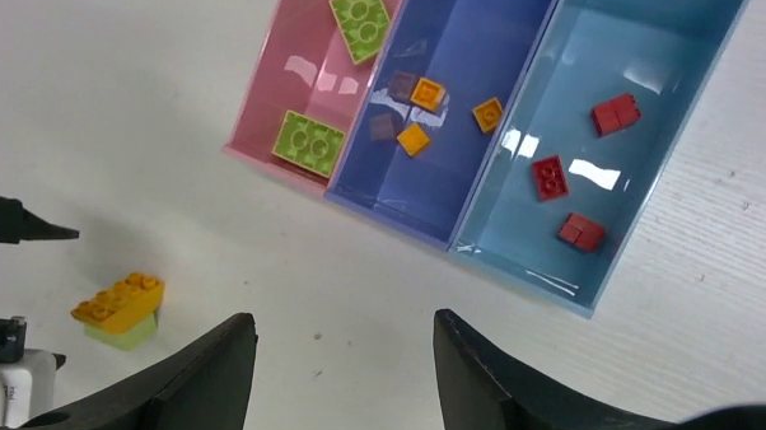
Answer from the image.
On which side of the yellow-orange brick at [117, 309], left or right as the camera sees it, should a brace go so it doesn't tip when the gripper pushes it sideways?
left
Which image direction, left or right, takes a centred tool away from the yellow-orange brick at [117, 309]?
right
